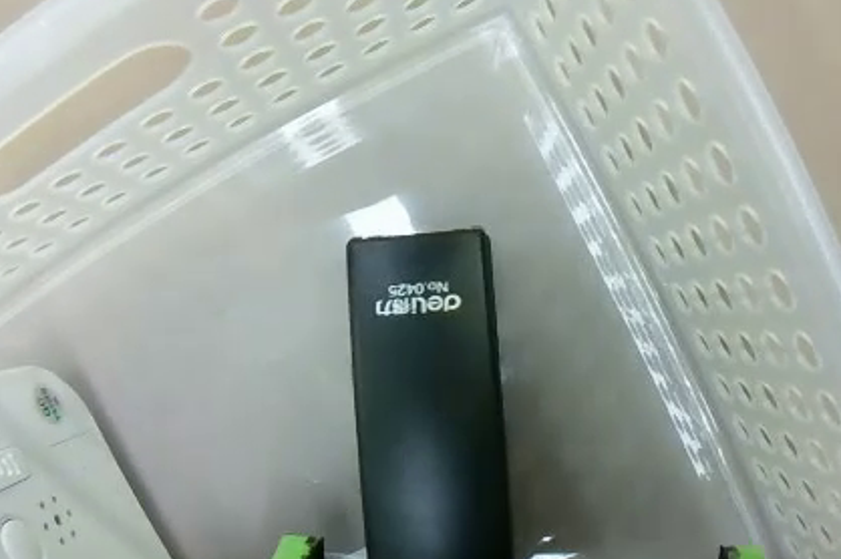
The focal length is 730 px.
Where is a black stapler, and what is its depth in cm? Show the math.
Pixel: (431, 523)
Endpoints: (362, 513), (510, 502)
Size in the image = sqrt((510 - 362)^2 + (513 - 502)^2) = 148 px
Physical size ≈ 3.0 cm
Depth = focal length * physical size / size in the image = 730 * 3.0 / 148 = 14.8 cm
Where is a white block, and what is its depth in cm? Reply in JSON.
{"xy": [3, 541], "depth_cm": 12.0}
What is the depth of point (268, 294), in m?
0.18
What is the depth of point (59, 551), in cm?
13.5
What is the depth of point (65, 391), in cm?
17.0
